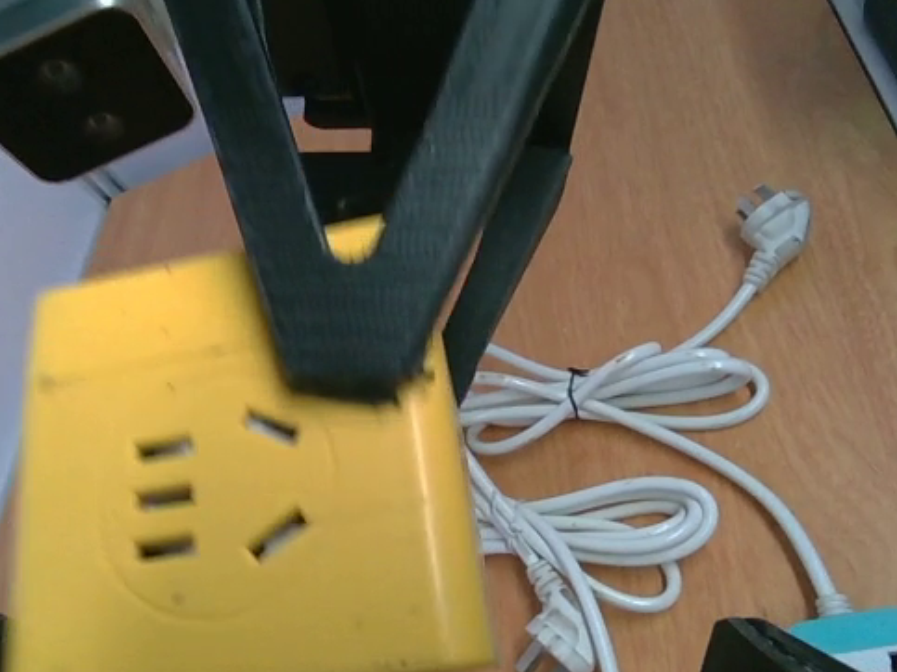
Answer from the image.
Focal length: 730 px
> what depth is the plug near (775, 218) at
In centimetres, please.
~38.9 centimetres
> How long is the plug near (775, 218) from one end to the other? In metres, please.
~0.046 metres
